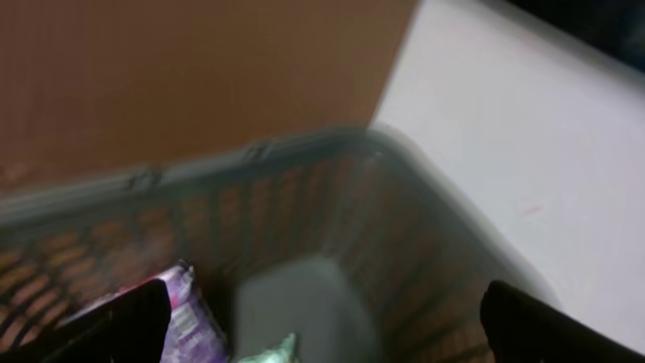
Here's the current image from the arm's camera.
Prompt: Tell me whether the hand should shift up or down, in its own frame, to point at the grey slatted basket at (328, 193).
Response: Down.

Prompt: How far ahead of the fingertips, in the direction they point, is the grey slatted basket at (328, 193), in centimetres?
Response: 31.8 cm.

